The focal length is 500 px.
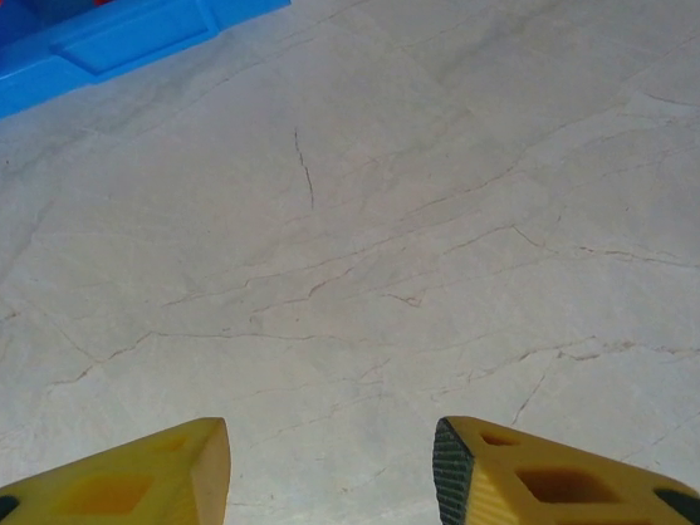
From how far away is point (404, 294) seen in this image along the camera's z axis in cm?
26.2

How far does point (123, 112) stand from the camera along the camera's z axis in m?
0.272

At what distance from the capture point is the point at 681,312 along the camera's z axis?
10.09 inches

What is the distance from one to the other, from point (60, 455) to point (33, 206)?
0.465ft

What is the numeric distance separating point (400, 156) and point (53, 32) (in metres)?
0.177

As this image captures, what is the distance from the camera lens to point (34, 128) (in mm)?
274

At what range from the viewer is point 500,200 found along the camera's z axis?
26.2 cm

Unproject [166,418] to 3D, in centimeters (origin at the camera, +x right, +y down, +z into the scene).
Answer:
(-10.0, 8.6, 26.5)

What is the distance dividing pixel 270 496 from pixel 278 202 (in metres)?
0.158

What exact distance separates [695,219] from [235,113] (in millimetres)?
247

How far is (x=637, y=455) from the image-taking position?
25.5cm

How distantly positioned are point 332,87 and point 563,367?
0.627 feet

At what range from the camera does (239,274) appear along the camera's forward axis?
10.49 inches

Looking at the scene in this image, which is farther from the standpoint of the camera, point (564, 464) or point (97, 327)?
point (97, 327)

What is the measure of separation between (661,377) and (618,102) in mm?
142

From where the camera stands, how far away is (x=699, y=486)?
25.3cm

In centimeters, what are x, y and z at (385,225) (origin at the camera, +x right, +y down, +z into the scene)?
(1.8, -2.0, 26.4)

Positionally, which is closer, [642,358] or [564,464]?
[564,464]

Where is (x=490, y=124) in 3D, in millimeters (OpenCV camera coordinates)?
(74, -73, 264)

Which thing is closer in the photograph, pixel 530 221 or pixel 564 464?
pixel 564 464

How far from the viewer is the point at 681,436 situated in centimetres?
25.4
